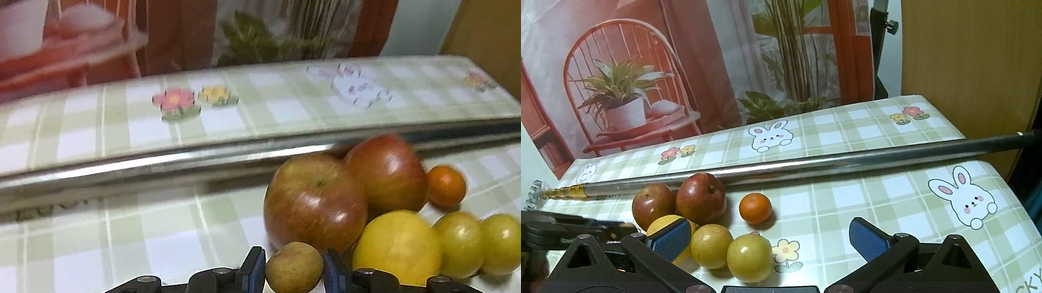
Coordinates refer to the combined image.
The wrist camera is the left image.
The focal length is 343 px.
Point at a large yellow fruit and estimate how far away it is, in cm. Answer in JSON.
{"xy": [397, 248], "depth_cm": 17.9}
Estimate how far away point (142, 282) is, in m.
0.09
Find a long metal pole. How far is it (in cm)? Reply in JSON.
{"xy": [160, 167], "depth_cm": 21.9}
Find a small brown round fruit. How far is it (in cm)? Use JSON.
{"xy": [294, 269], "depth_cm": 13.8}
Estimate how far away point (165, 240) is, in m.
0.21
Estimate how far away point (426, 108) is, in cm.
38.1
